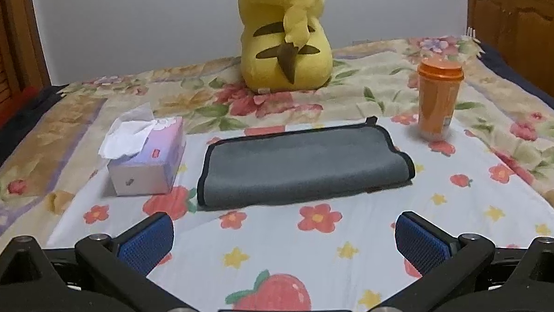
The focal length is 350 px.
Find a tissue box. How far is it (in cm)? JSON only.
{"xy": [148, 173], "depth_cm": 45.9}
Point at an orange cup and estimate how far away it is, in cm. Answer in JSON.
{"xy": [441, 76], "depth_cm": 50.8}
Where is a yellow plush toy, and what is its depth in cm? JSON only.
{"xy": [287, 53], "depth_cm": 77.6}
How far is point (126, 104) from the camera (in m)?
0.84
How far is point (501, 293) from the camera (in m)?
0.06
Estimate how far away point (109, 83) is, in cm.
96.8
